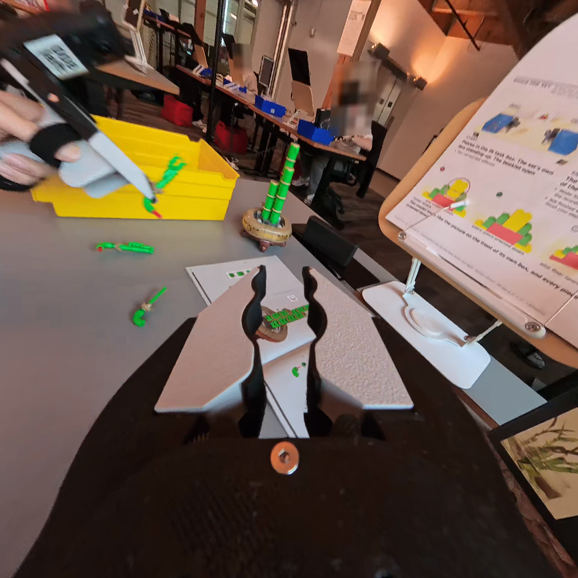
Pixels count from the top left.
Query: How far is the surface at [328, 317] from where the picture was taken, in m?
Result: 0.094 m.
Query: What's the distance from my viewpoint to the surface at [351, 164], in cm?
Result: 264.6 cm.
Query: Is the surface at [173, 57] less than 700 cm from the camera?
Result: Yes.
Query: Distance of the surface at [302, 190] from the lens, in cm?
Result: 322.6 cm.
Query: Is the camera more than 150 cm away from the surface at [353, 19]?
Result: Yes.
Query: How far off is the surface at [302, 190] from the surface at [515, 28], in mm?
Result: 4643 mm.
